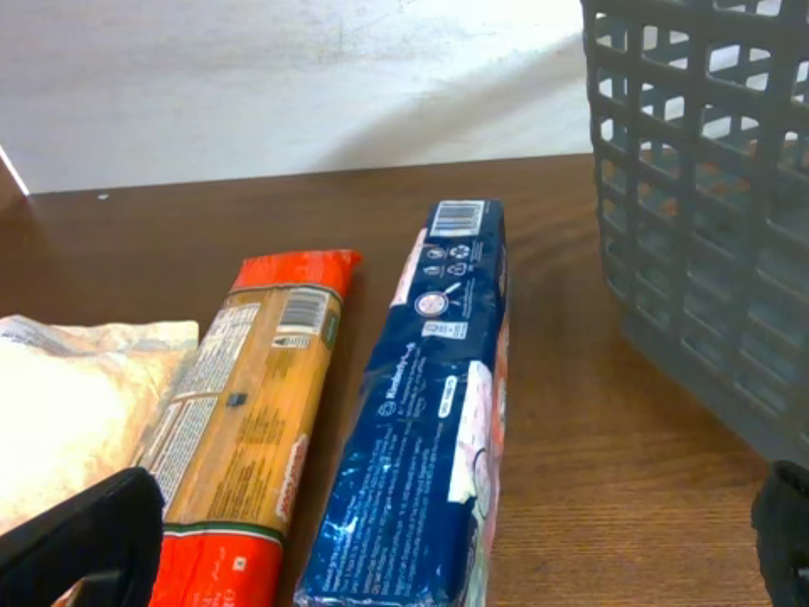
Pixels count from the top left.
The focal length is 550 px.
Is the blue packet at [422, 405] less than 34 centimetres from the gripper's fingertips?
Yes
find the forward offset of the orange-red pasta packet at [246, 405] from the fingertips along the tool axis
17.4 centimetres
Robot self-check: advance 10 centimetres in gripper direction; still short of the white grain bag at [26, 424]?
Yes
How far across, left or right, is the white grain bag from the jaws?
Left by 23.5 centimetres
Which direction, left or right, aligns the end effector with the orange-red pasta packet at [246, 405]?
Left
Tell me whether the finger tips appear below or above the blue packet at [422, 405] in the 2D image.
Below
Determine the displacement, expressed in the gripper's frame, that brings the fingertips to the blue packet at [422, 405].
Left by 2.5 centimetres, down by 6.8 centimetres, forward by 11.8 centimetres
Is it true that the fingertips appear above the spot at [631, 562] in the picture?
Yes
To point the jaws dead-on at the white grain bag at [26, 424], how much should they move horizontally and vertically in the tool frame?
Left by 23.5 centimetres, down by 10.6 centimetres
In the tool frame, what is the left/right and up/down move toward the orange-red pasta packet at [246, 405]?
Left by 12.9 centimetres, down by 11.0 centimetres
